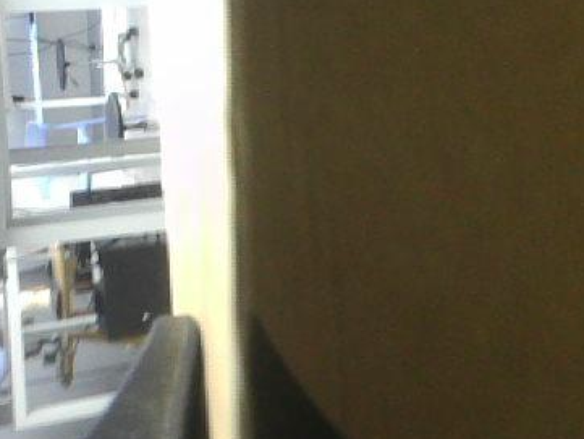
Estimate depth: the surface at 60,331. In mm, please. Roughly is fine. Don't use digits.
three thousand five hundred ninety-five millimetres
Camera distance of the surface at 196,345, in mm? Roughly is fine. Don't use digits.
one hundred seven millimetres
Which has the larger depth value, the surface at 31,130 or the surface at 172,421?
the surface at 31,130
Identify whichever of the surface at 295,420 and the surface at 81,423 lies farther from the camera.
the surface at 81,423
What distance separates the surface at 60,331 from the surface at 270,308, in mm? Roughly is fine. Don't use digits.
three thousand six hundred ninety-three millimetres
Find the depth of the surface at 270,308. In mm, please. Roughly is fine. Don't use digits.
ninety millimetres
If you measured straight from the surface at 295,420 to the surface at 196,345 with a ruler, what would you get, in mm? Roughly is fine. Don't use digits.
twenty-six millimetres
